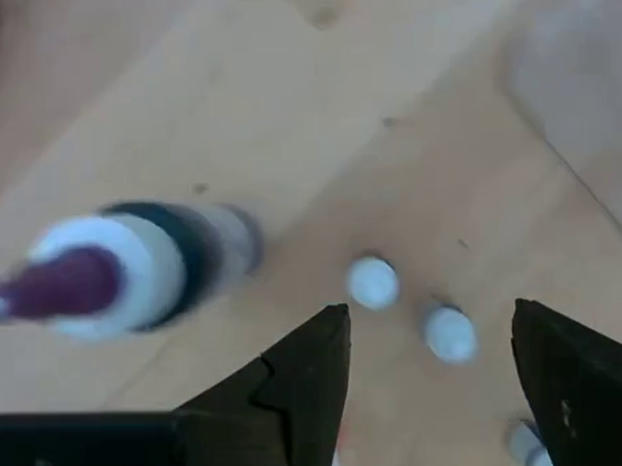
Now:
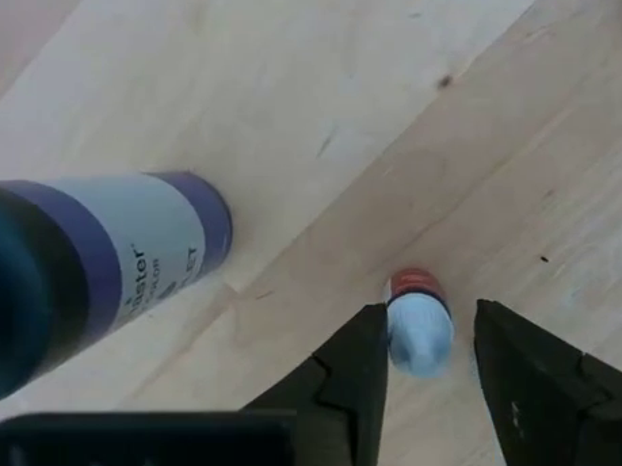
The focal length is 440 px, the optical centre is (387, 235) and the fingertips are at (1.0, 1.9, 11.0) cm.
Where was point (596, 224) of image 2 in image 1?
[497, 218]
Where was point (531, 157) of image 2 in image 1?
[450, 175]
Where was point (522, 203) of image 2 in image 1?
[443, 206]
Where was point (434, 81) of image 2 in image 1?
[380, 120]
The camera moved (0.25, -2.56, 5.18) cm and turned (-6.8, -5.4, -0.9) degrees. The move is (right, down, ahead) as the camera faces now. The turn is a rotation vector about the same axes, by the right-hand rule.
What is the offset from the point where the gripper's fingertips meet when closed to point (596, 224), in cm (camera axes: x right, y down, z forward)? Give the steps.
In image 1: (497, 218)
Lens distortion: small
Corrected for the turn = (497, 218) rotated by (6.8, 5.4, 0.9) degrees = (545, 166)
Disparity in y = 166 - 224 = -58 px
Pixels from centre = 166 - 235 = -69 px
Depth = (focal length · move down - pixels from centre · move ahead) / disparity = (440 · (-2.56) - (-69) · 5.18) / (-58) = (-1126.4 - (-357.42)) / (-58) = -768.98 / (-58) = 13.3 cm
Right of the camera = (x - centre x) · depth / focal length = (596 - 387) · 13.3 / 440 = 6.3 cm
Down from the camera = (y - centre y) · depth / focal length = (224 - 235) · 13.3 / 440 = -0.3 cm
From the fingertips = (right, down, depth) - fingertips = (6.3, -0.3, 13.3) - (1.0, 1.9, 11.0) = (5.3, -2.2, 2.3) cm
Between the fingers? no
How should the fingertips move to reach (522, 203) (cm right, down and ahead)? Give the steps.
In image 1: (443, 206)
Lens distortion: small
Corrected for the turn = (443, 206) rotated by (6.8, 5.4, 0.9) degrees = (488, 153)
Disparity in y = 153 - 203 = -50 px
Pixels from centre = 153 - 235 = -82 px
Depth = (focal length · move down - pixels from centre · move ahead) / disparity = (440 · (-2.56) - (-82) · 5.18) / (-50) = (-1126.4 - (-424.76)) / (-50) = -701.64 / (-50) = 14.0 cm
Right of the camera = (x - centre x) · depth / focal length = (522 - 387) · 14.0 / 440 = 4.3 cm
Down from the camera = (y - centre y) · depth / focal length = (203 - 235) · 14.0 / 440 = -1.0 cm
From the fingertips = (right, down, depth) - fingertips = (4.3, -1.0, 14.0) - (1.0, 1.9, 11.0) = (3.3, -2.9, 3.0) cm
Between the fingers? no
